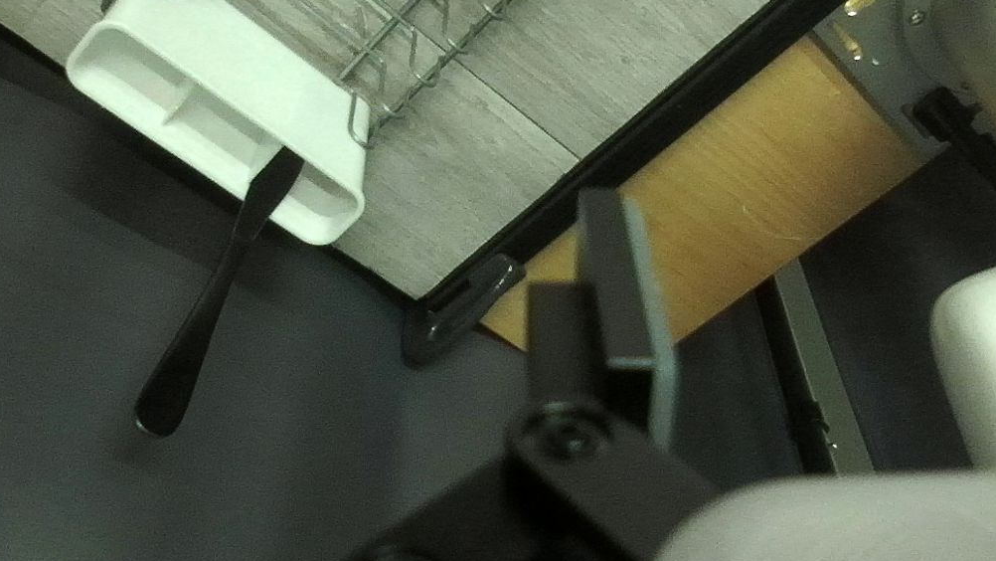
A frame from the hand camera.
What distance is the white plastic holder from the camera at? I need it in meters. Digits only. 0.509
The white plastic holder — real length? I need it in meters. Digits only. 0.154
